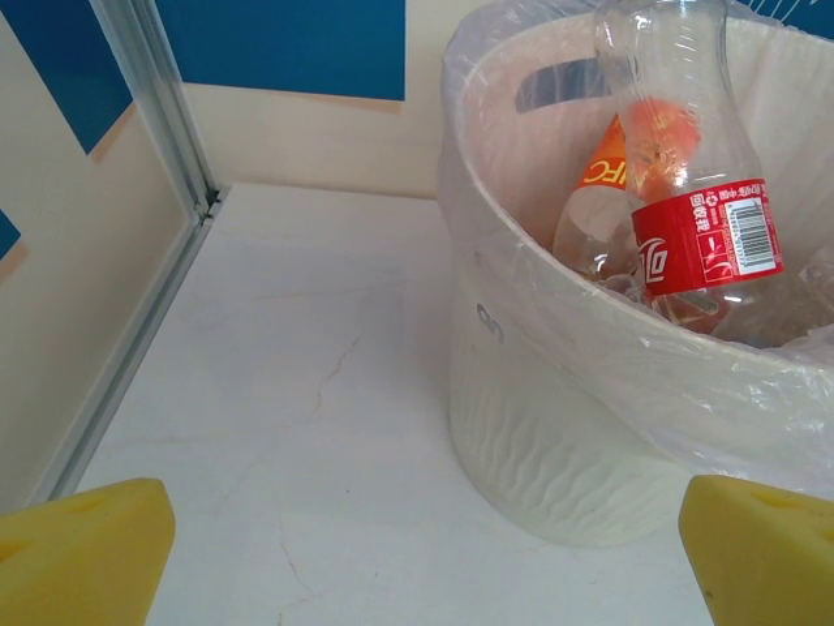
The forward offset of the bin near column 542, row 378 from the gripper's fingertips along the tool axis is 12.6 centimetres.
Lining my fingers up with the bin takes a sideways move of 5.4 centimetres right.
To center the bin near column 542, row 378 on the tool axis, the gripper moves 5.4 centimetres right and 5.5 centimetres down.
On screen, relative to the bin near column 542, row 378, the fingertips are lower.
